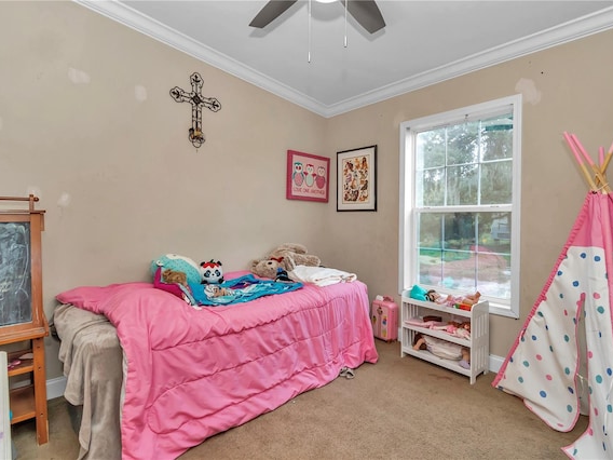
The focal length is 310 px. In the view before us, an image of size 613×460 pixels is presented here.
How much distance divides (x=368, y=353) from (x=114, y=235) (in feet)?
7.07

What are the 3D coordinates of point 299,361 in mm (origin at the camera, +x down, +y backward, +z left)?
(912, -2170, 50)

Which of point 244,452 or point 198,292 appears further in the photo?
point 198,292

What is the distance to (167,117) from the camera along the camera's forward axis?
2.43 m

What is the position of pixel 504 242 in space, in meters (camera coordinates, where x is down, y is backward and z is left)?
(0.10, -2.52, -1.60)

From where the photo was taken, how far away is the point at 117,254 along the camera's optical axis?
2207 millimetres

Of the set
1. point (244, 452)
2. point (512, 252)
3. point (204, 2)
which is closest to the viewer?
point (244, 452)

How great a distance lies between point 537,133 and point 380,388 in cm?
218

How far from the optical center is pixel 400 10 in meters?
2.04

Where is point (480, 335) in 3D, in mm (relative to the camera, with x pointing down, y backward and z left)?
(809, -2395, -1338)

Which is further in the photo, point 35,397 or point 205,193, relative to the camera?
point 205,193

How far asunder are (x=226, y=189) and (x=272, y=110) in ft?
3.24

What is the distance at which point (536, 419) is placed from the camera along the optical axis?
189 centimetres

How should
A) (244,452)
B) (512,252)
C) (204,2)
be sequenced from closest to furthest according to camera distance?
(244,452)
(204,2)
(512,252)

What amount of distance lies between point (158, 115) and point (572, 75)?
2.98 meters

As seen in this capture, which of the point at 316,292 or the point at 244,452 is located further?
the point at 316,292

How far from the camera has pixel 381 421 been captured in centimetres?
185

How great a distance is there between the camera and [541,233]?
228 centimetres

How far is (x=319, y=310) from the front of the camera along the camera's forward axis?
7.65 ft

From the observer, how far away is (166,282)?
210 centimetres

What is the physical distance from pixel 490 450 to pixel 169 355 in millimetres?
1727

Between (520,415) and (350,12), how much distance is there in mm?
2602

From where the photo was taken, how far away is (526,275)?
7.71 feet
